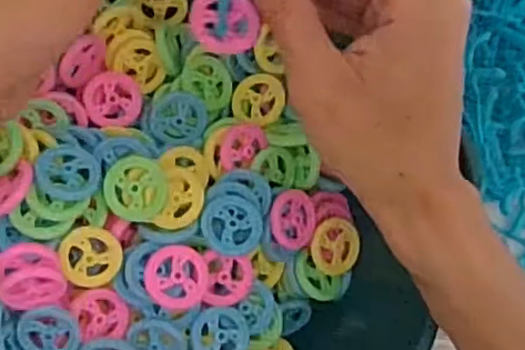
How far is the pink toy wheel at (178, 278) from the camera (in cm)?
33.0
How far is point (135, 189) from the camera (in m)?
0.325
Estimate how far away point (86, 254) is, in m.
0.327
